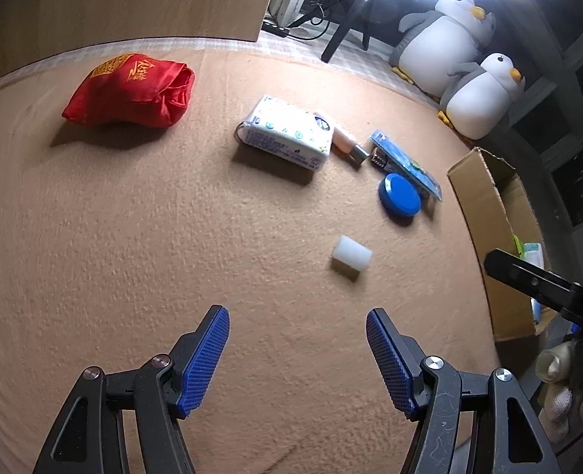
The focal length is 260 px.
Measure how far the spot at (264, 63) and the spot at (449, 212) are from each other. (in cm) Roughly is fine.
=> Around 33cm, point to point.
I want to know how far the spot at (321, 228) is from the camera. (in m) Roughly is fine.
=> Maybe 0.23m.
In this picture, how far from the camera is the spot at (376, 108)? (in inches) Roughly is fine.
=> 14in from the camera.
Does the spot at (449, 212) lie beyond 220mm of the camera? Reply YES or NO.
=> YES
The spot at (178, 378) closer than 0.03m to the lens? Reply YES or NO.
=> NO
